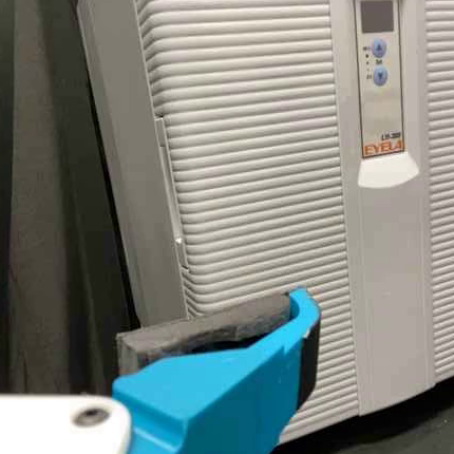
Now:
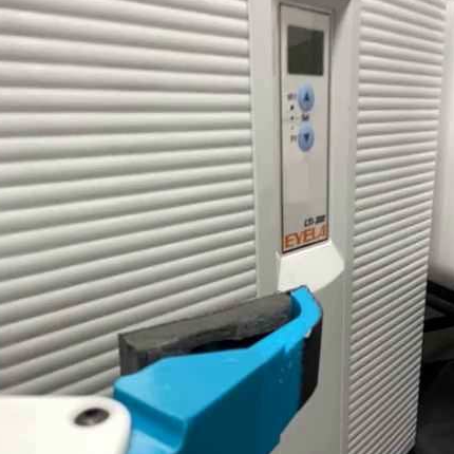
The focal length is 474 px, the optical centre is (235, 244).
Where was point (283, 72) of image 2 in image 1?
[358, 32]
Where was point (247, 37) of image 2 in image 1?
[329, 14]
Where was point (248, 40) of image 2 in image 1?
[329, 16]
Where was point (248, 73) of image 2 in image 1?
[330, 37]
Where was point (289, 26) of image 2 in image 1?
[362, 1]
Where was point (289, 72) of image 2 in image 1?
[363, 32]
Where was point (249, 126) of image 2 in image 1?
[332, 71]
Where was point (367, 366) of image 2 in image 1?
[451, 258]
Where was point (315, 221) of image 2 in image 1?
[391, 136]
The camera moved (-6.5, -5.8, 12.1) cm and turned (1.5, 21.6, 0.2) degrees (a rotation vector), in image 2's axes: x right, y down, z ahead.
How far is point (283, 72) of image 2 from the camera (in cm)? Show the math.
Match in image 1: (358, 32)
Lens distortion: small
With the camera's turn undone = (358, 32) rotated by (-1.5, -21.6, -0.2) degrees = (175, 52)
Disparity in x = 175 - 283 = -108 px
Pixels from centre = 175 - 235 = -60 px
Depth = (focal length * move right - pixels from centre * move ahead) / disparity = (474 * (-6.5) - (-60) * 12.1) / (-108) = (-3081 - (-726)) / (-108) = -2355 / (-108) = 21.8 cm
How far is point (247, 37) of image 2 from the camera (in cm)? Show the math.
Match in image 1: (329, 14)
Lens distortion: small
With the camera's turn undone = (329, 14) rotated by (-1.5, -21.6, -0.2) degrees = (147, 30)
Disparity in x = 147 - 247 = -100 px
Pixels from centre = 147 - 235 = -88 px
Depth = (focal length * move right - pixels from centre * move ahead) / disparity = (474 * (-6.5) - (-88) * 12.1) / (-100) = (-3081 - (-1064.8)) / (-100) = -2016.2 / (-100) = 20.2 cm
